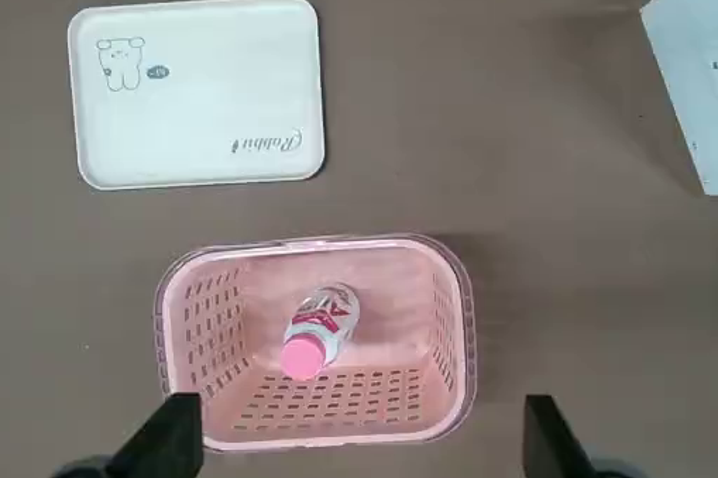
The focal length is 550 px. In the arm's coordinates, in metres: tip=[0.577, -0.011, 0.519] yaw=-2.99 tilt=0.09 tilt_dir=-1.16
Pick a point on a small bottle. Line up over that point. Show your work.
Small bottle: at (322, 327)
Going straight down, the gripper lands at: (406, 249)
Offset right in the picture ≈ -0.074 m
Offset up in the picture ≈ -0.060 m
Picture right, in the arm's axes = (cos(yaw), sin(yaw)) = (cos(-2.99), sin(-2.99)) = (-0.989, -0.151)
Picture up, in the arm's axes = (-sin(yaw), cos(yaw)) = (0.151, -0.989)
Move = offset right × picture right + offset up × picture up = -0.074 × (-0.989, -0.151) + (-0.060) × (0.151, -0.989) = (0.064, 0.071) m
Goal = tip + move = (0.577, -0.011) + (0.064, 0.071) = (0.641, 0.060) m
Length of the move = √(0.064² + 0.071²) = 0.096 m
Already lined up (within 0.02 m)? 0.096 ≥ 0.02, so no
